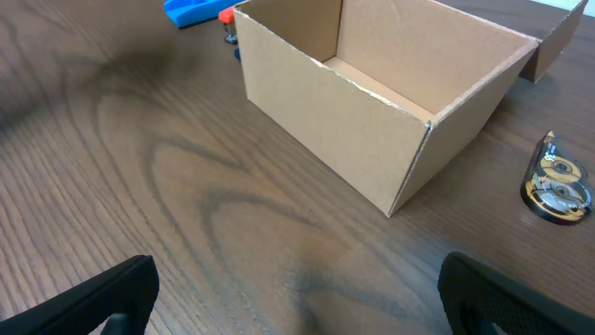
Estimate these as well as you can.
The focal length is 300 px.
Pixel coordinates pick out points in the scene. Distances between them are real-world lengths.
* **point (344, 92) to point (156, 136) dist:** 19.5 cm
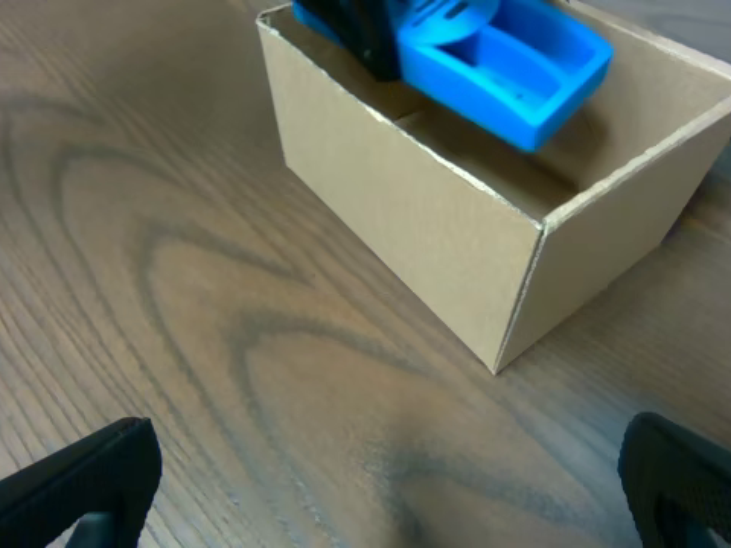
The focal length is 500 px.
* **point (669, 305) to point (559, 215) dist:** 13.5 cm
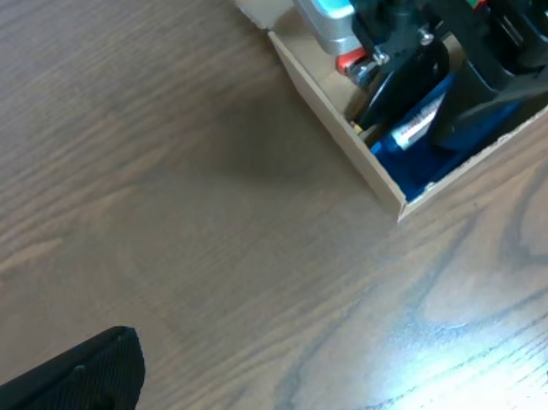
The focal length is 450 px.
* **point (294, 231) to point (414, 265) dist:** 9.5 cm
